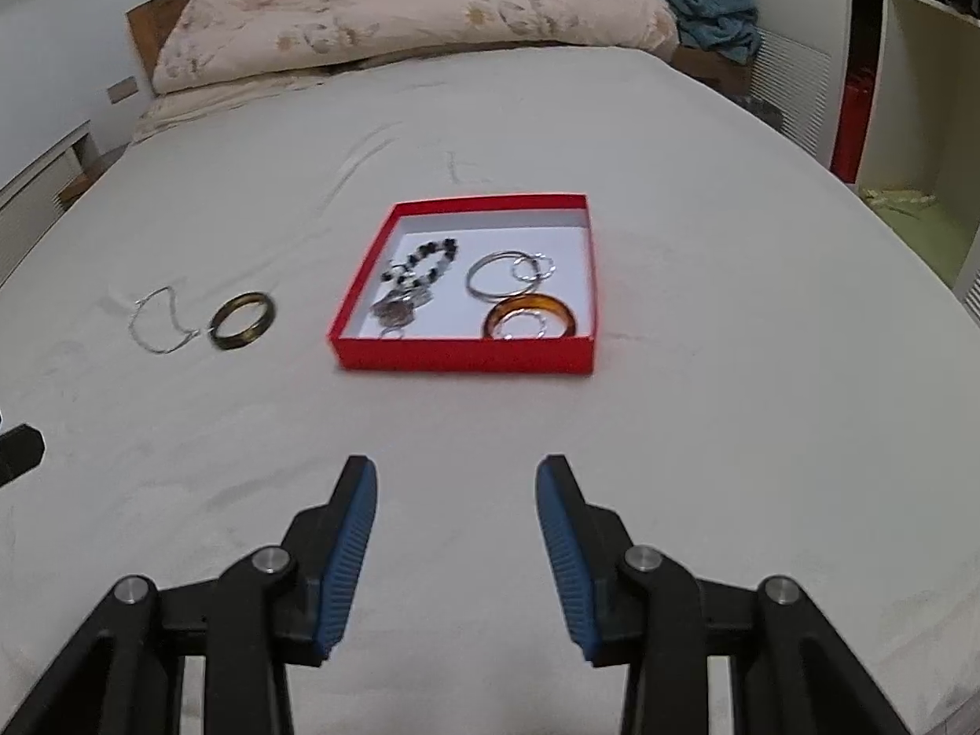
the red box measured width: 21.2 cm
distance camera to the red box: 34.4 cm
